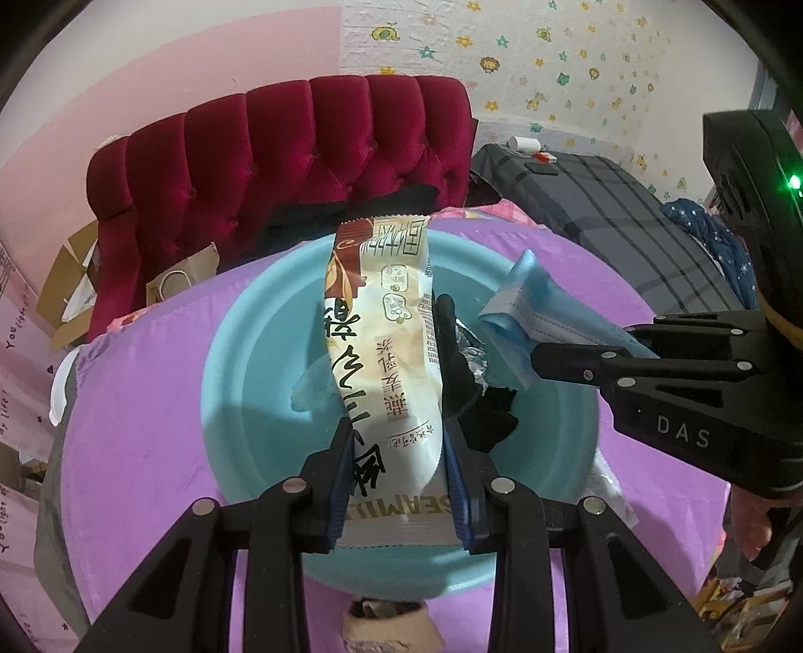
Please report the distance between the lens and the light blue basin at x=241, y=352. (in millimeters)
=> 198 mm.
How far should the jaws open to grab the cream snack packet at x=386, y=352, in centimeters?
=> 4.0 cm.
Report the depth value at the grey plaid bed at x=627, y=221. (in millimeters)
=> 953 mm.
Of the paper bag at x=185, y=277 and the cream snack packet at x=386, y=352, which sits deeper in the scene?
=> The paper bag.
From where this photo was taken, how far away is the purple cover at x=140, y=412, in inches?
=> 9.0 in.
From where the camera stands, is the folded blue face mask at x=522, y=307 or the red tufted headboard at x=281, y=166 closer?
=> The folded blue face mask.
